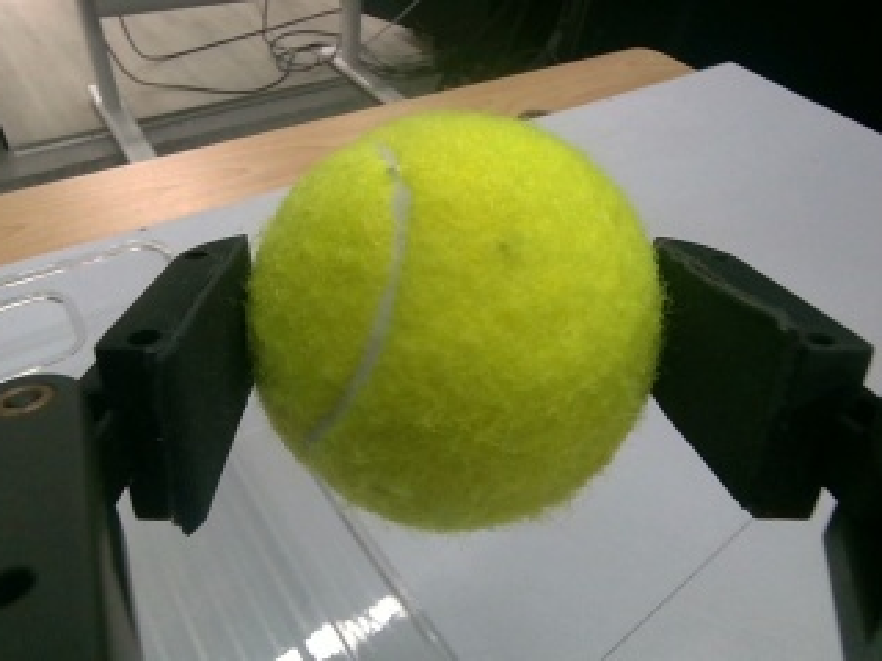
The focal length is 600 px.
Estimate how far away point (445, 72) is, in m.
2.099
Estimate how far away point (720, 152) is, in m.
0.474
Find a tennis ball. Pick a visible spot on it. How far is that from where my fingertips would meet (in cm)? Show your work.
Where the fingertips would meet: pixel (436, 304), depth ≈ 10.8 cm
Tennis ball: pixel (456, 287), depth ≈ 6.4 cm
Forward = object depth − fingertip depth = 6.4 − 10.8 = -4.4 cm
Right of the fingertips ≈ 0.0 cm
Down from the fingertips ≈ 0.0 cm
Total distance = √(forward² + right² + down²) = √((-4.4)² + 0.0² + 0.0²) = 4.4 cm
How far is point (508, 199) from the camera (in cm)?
6.7
